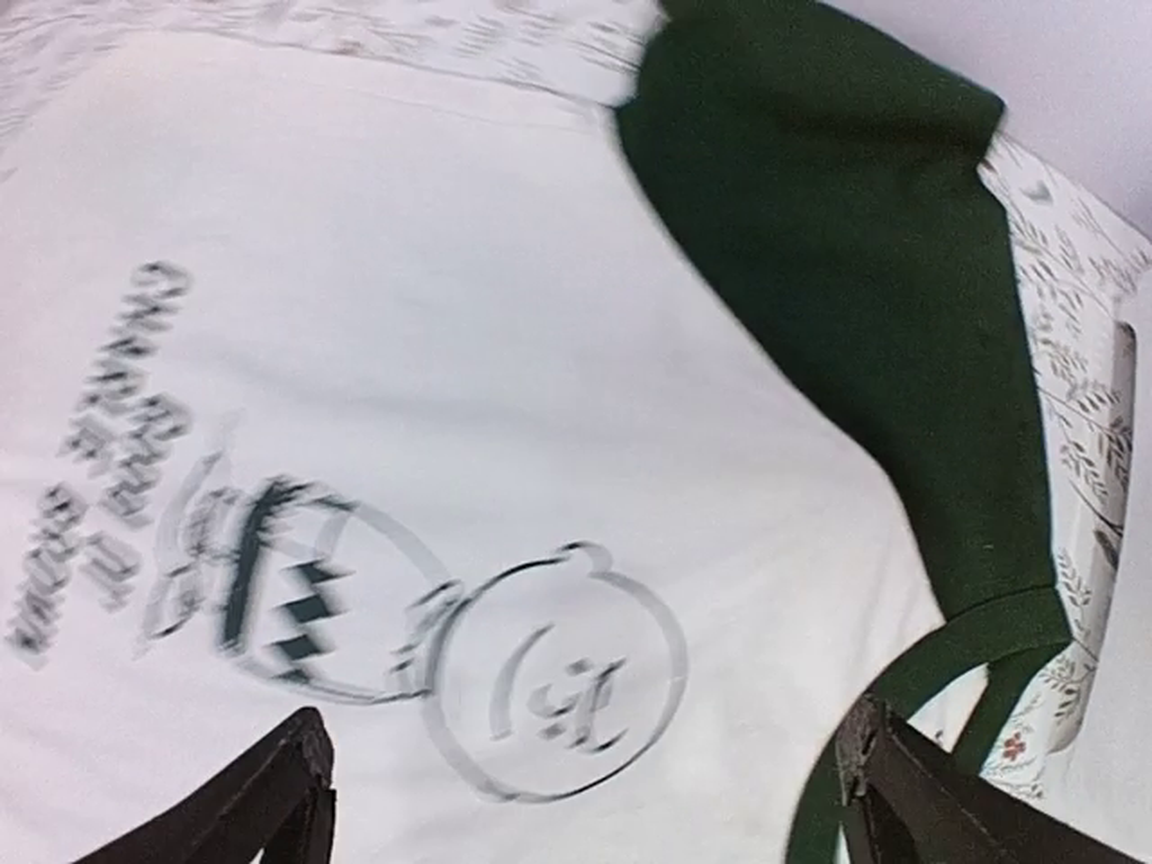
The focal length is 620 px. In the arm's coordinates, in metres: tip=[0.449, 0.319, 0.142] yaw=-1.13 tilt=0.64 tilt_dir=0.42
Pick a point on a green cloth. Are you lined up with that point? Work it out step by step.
Green cloth: pixel (801, 152)
Spot straight below the gripper: (579, 645)
Error right in the image ≈ 0.109 m
Error up in the image ≈ 0.210 m
Image right, in the arm's axes = (cos(yaw), sin(yaw)) = (cos(-1.13), sin(-1.13)) = (0.427, -0.904)
Image up, in the arm's axes = (-sin(yaw), cos(yaw)) = (0.904, 0.427)
Move = error right × image right + error up × image up = 0.109 × (0.427, -0.904) + 0.210 × (0.904, 0.427) = (0.236, -0.009) m
Goal = tip + move = (0.449, 0.319) + (0.236, -0.009) = (0.685, 0.310) m
Length of the move = √(0.236² + (-0.009)²) = 0.236 m
Lined up (within 0.02 m)? 0.236 ≥ 0.02, so no
